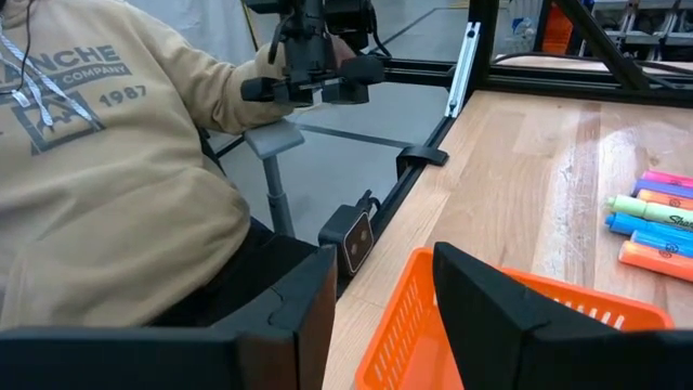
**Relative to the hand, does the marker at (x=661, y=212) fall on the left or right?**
right

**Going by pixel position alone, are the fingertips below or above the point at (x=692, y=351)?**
above

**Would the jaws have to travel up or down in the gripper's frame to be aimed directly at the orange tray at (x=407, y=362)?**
down

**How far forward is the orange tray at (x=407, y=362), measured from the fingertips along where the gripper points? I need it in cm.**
9.4 cm

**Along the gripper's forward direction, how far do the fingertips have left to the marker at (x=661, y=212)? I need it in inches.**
7.3 in

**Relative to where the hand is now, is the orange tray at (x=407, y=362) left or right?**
right

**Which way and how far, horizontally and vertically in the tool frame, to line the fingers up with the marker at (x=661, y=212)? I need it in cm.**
right by 26.5 cm, down by 6.5 cm

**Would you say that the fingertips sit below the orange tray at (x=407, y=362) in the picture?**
no

